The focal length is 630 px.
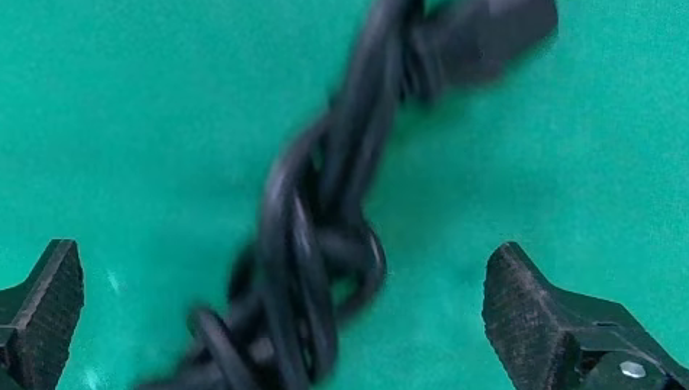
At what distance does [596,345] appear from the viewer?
122 millimetres

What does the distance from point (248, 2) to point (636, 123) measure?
0.107m

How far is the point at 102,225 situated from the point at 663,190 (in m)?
0.153

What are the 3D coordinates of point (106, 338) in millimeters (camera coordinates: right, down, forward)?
(-68, 41, 170)

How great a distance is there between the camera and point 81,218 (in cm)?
16.2

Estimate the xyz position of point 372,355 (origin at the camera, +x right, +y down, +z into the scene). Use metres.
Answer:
(0.007, 0.047, 0.184)

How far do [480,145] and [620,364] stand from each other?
3.04 inches

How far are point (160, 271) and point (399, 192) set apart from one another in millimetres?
69

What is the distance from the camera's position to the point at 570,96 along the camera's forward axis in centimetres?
17.7

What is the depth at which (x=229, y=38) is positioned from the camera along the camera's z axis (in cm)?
16.0

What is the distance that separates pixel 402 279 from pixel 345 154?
4.8 cm

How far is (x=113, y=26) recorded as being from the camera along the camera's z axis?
15.5 centimetres

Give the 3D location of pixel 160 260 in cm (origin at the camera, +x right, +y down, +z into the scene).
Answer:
(-5.1, 1.8, 16.7)

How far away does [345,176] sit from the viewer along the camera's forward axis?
15.1cm

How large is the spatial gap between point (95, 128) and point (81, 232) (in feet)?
0.094

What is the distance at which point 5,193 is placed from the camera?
158 millimetres

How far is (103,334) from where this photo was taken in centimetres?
17.0

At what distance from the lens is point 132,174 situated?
162 mm
